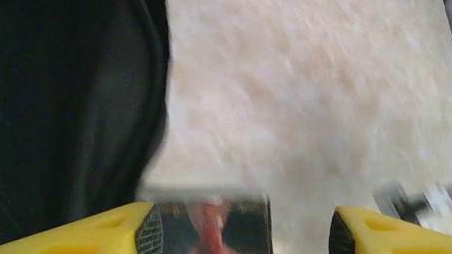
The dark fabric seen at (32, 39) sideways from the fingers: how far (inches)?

left: 6.5

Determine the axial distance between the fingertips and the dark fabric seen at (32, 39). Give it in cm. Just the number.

21.2

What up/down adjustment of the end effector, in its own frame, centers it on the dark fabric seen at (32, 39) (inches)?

down: 1.2

